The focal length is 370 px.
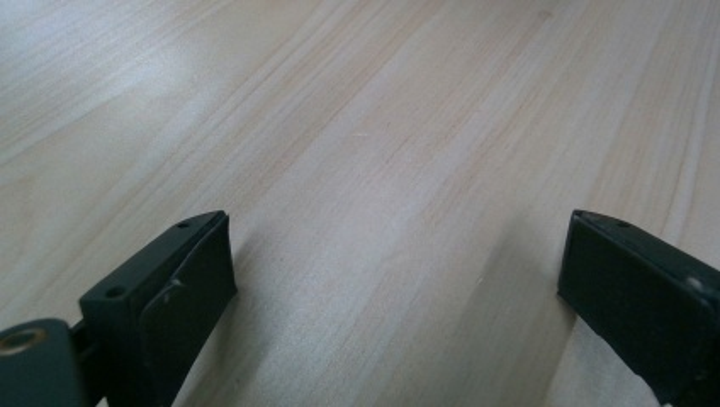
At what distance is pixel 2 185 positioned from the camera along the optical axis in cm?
12.3

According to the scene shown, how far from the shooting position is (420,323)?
4.00 inches

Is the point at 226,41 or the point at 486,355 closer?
the point at 486,355

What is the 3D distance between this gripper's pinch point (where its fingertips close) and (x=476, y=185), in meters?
0.03

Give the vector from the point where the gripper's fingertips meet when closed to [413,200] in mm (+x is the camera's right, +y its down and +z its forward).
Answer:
(8, -8, 5)

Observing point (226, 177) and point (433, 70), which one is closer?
point (226, 177)

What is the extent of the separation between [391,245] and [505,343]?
0.04m

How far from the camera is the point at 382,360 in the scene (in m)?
0.10

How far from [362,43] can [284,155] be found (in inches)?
2.46

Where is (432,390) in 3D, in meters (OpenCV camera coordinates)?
(0.018, 0.048, 0.094)

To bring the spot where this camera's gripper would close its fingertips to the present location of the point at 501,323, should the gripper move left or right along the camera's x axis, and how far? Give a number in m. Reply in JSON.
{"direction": "right", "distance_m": 0.030}

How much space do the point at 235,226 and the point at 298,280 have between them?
27mm

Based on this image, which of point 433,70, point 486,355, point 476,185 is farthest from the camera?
point 433,70

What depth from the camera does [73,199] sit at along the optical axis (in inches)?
4.74

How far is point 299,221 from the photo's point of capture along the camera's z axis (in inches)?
4.57

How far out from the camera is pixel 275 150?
5.06 inches

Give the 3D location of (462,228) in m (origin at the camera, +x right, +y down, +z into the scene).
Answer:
(0.032, 0.008, 0.114)

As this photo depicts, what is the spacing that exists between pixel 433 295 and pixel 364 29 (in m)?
0.12

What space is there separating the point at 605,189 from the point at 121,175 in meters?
0.16

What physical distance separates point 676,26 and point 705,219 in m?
0.10

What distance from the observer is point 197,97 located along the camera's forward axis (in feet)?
0.46

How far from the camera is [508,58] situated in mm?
148

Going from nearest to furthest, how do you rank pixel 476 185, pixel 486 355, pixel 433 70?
pixel 486 355, pixel 476 185, pixel 433 70

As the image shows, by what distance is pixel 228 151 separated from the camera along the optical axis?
0.13 meters

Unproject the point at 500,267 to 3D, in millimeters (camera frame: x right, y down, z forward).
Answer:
(41, 19, 109)

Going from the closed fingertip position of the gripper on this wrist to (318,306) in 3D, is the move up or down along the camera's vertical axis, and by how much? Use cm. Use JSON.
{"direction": "down", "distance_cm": 2.1}

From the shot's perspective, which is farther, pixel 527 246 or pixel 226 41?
pixel 226 41
